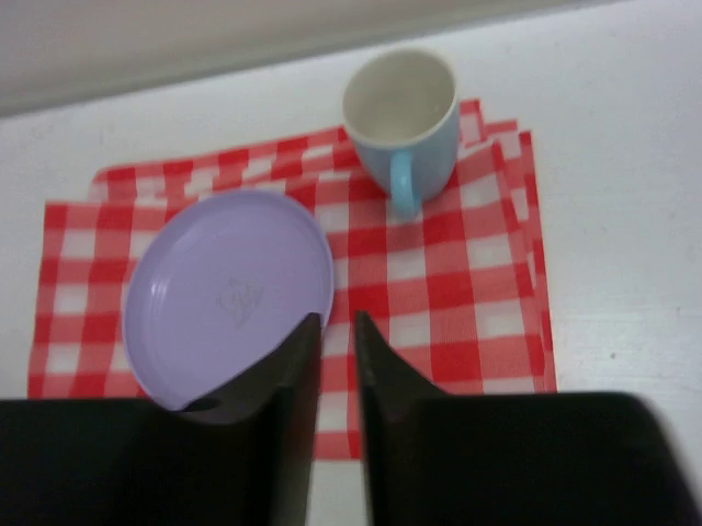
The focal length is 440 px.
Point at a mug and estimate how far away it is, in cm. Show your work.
Pixel: (400, 99)
Opposite edges: (378, 57), (441, 188)
Span in pixels = √((441 − 378)² + (188 − 57)²) = 145 px
Actual span ≈ 11.0 cm
Distance from the camera = focal length × actual span / span in pixels = 440 × 11.0 / 145 = 33.4 cm
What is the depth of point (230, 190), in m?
0.426
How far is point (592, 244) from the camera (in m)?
0.326
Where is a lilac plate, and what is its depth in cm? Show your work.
Pixel: (239, 265)
Opposite edges: (125, 342), (320, 229)
Span in pixels = √((320 − 125)² + (342 − 229)²) = 225 px
Actual span ≈ 19.6 cm
Distance from the camera = focal length × actual span / span in pixels = 440 × 19.6 / 225 = 38.3 cm
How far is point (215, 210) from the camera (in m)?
0.405
